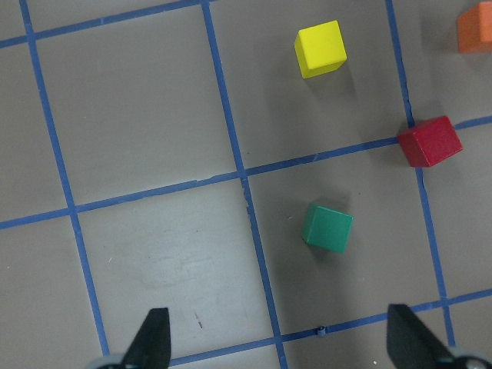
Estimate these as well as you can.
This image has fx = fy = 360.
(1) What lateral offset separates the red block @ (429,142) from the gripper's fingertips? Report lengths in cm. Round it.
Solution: 21 cm right
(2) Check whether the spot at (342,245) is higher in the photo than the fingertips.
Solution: yes
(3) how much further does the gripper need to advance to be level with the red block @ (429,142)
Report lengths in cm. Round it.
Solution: roughly 30 cm
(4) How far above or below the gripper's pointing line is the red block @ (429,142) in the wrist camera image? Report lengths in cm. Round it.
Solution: 8 cm up
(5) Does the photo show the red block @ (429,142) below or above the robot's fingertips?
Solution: above
